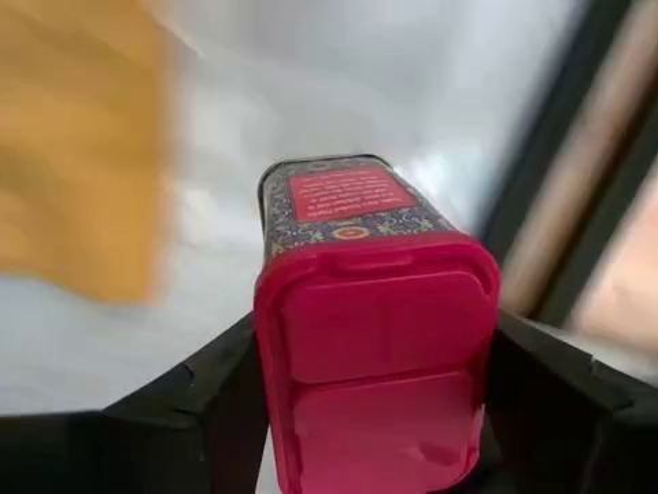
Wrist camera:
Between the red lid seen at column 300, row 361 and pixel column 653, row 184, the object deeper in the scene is pixel column 653, row 184.
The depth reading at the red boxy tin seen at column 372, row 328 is 8.3 cm.
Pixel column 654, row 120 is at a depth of 23.7 cm.
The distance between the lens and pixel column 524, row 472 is 7.9 cm.
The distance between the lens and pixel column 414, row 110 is 23.8 cm.
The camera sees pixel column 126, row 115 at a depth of 22.0 cm.
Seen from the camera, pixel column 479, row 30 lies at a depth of 22.5 cm.
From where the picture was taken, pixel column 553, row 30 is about 22.6 cm away.
